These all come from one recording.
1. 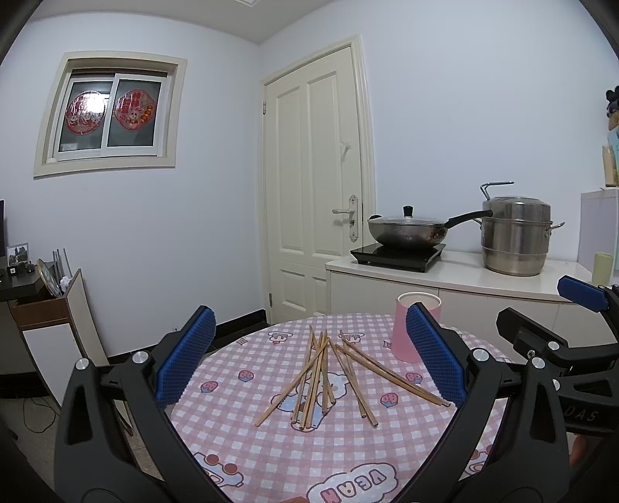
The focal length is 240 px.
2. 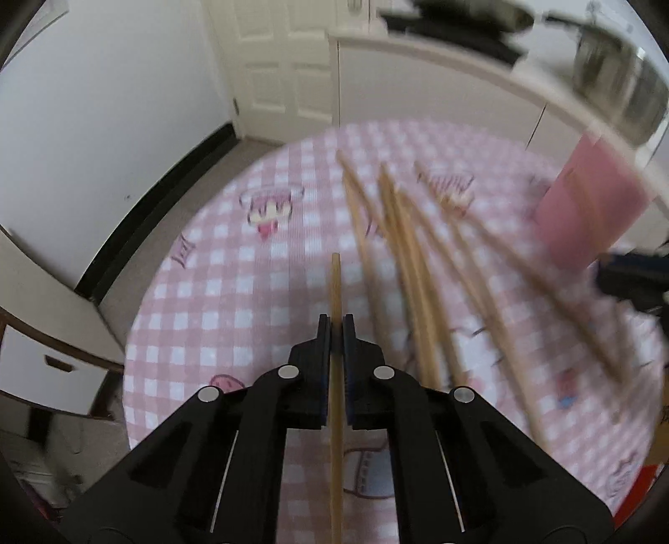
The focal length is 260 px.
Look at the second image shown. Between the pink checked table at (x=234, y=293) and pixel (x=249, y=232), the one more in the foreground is the pink checked table at (x=234, y=293).
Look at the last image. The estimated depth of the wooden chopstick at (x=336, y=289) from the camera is 0.5ft.
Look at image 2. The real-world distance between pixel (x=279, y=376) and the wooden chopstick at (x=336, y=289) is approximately 0.3ft.
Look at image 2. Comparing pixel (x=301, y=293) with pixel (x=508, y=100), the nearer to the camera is pixel (x=301, y=293).
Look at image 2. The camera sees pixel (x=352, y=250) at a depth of 0.6ft.
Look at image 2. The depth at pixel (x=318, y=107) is 3.5ft.
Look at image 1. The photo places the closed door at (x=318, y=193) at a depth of 4.8ft.
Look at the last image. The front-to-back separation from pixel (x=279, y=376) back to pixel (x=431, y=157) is 0.5ft.
